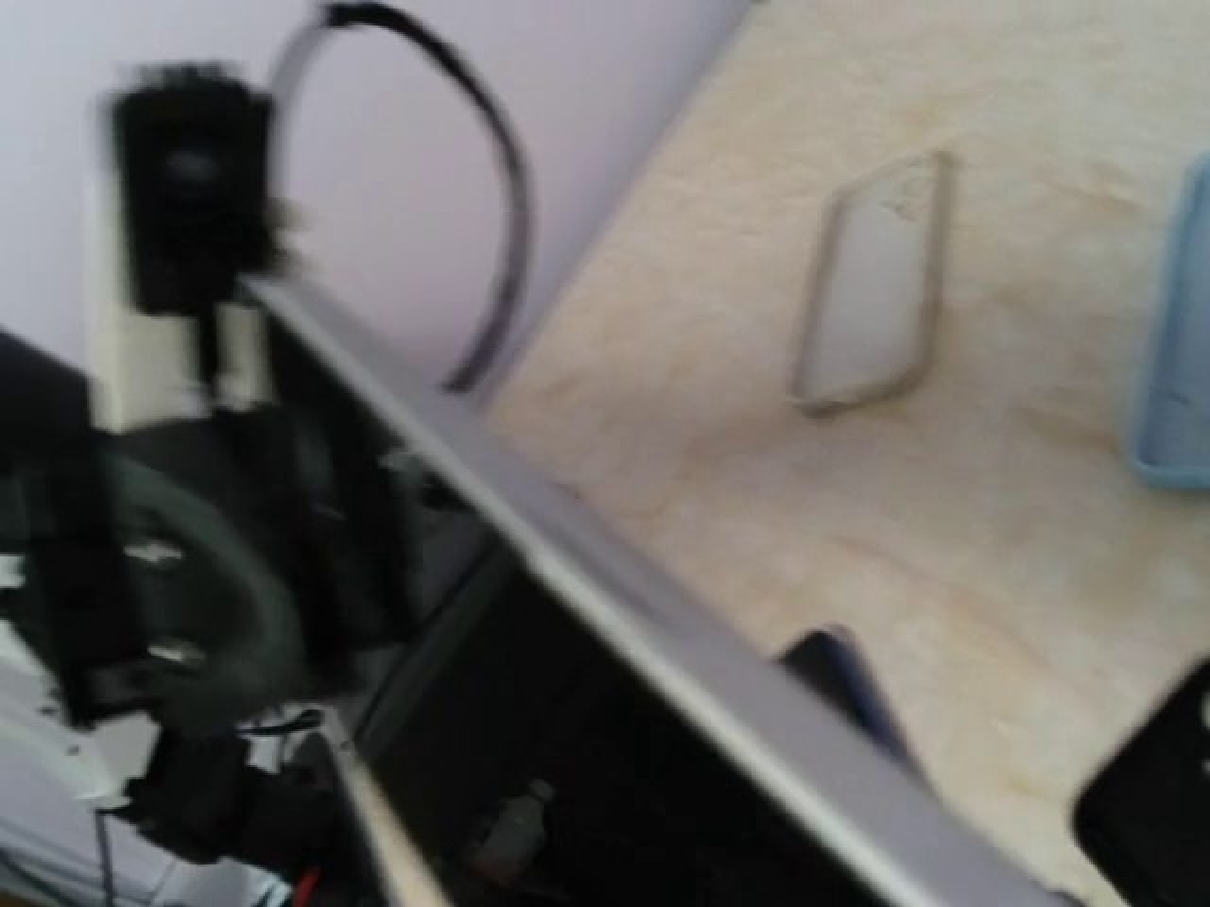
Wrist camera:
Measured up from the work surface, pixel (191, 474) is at 266 millimeters.
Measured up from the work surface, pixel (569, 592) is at 258 millimeters.
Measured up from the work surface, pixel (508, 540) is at 260 millimeters.
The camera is 298 millimeters above the work surface.
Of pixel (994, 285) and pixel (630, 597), pixel (630, 597) is higher.
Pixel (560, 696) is 252 millimeters above the work surface.
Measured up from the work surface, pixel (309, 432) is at 264 millimeters.
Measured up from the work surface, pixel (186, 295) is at 281 millimeters.
